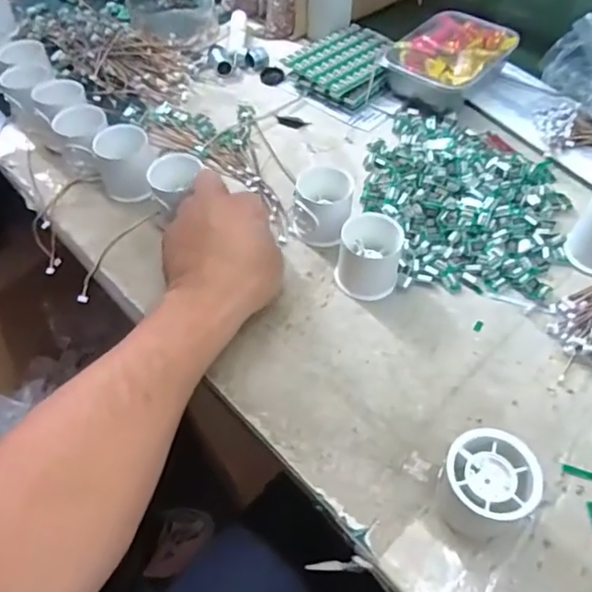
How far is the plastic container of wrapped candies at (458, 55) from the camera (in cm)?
63.7
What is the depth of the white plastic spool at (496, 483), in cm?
35.4
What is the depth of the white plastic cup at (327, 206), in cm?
50.0
